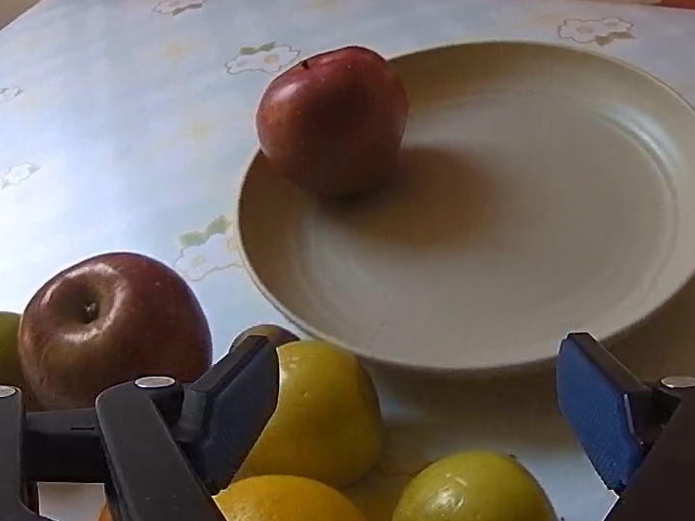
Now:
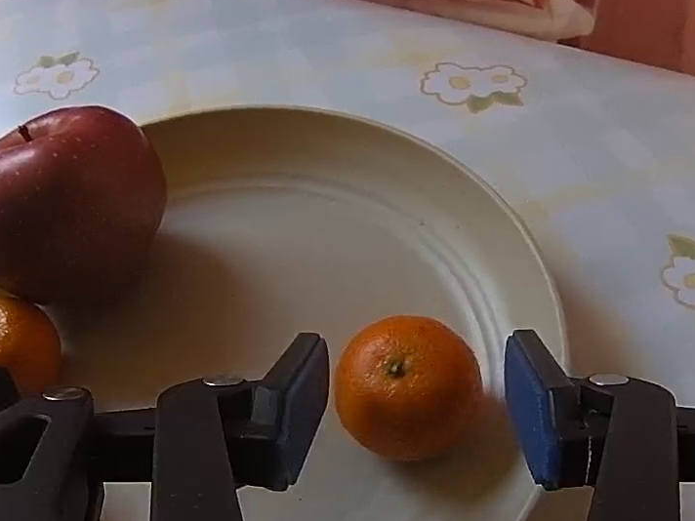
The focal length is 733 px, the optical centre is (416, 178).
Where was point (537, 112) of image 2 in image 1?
[646, 40]
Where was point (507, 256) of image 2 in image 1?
[663, 104]
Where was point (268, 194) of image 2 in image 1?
[482, 100]
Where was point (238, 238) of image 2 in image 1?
[468, 129]
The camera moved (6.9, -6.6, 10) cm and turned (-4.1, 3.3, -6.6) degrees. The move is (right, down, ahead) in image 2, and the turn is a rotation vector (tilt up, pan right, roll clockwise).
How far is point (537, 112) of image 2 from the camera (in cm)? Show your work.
In image 1: (646, 40)
Lens distortion: too large to triangulate
Depth by eye ≈ 30.2 cm
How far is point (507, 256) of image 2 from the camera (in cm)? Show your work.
In image 1: (663, 104)
Lens distortion: too large to triangulate
Depth by eye ≈ 21.2 cm
